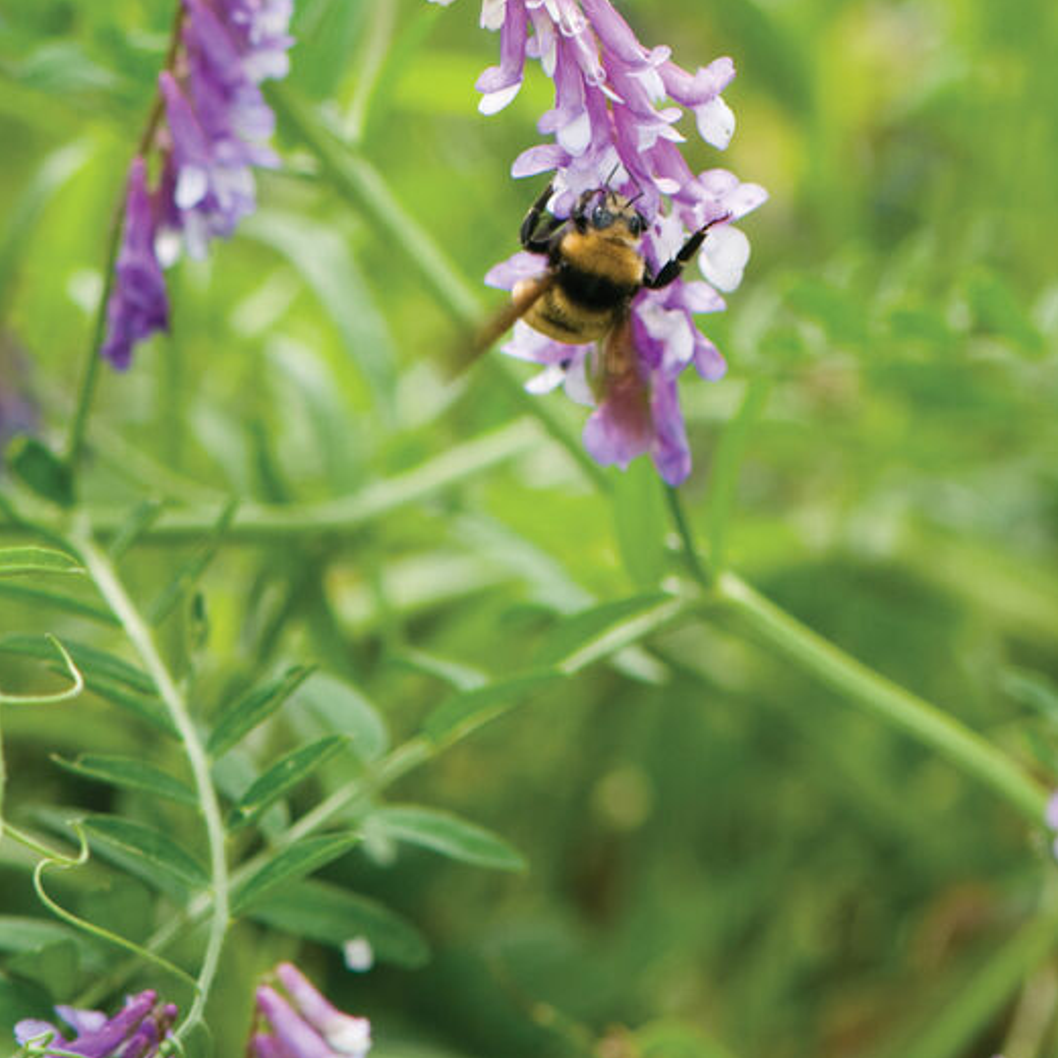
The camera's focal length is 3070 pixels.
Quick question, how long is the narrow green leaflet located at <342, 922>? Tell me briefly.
Around 1.9 cm, longest side.

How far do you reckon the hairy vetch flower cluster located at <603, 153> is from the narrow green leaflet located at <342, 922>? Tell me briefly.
Roughly 9.5 cm in a straight line.

